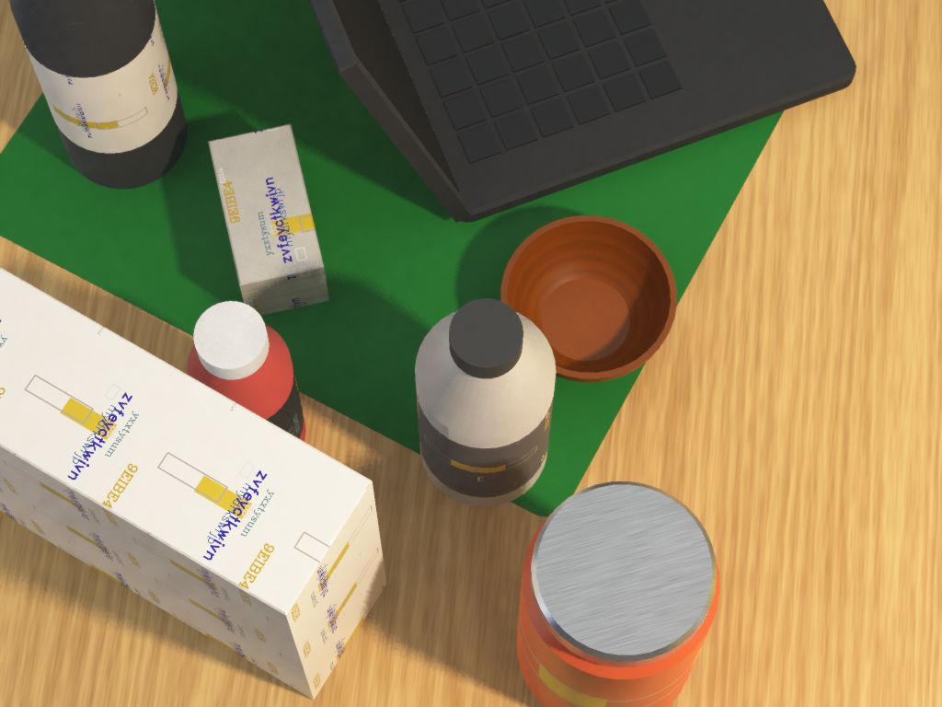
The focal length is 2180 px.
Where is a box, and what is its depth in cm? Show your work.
Location: (269, 220)
Edge pixels: (250, 133), (288, 308)
Size in the image = √((288 - 250)² + (308 - 133)²) = 179 px
Real size ≈ 8.4 cm
Depth = focal length × real size / size in the image = 2180 × 8.4 / 179 = 102.3 cm
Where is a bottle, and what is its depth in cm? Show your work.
Location: (484, 403)
Edge pixels: (417, 402), (552, 402)
Size in the image = 552 - 417 = 135 px
Real size ≈ 5.7 cm
Depth = focal length × real size / size in the image = 2180 × 5.7 / 135 = 92.0 cm
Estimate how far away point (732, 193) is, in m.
1.06
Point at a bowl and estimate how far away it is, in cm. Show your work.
Location: (593, 295)
Edge pixels: (544, 226), (644, 362)
Size in the image = √((644 - 544)² + (362 - 226)²) = 169 px
Real size ≈ 8.1 cm
Depth = focal length × real size / size in the image = 2180 × 8.1 / 169 = 104.5 cm
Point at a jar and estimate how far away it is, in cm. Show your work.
Location: (615, 598)
Edge pixels: (521, 594), (718, 594)
Size in the image = 718 - 521 = 197 px
Real size ≈ 7.9 cm
Depth = focal length × real size / size in the image = 2180 × 7.9 / 197 = 87.4 cm
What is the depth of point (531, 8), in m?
1.08
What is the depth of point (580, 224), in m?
1.02
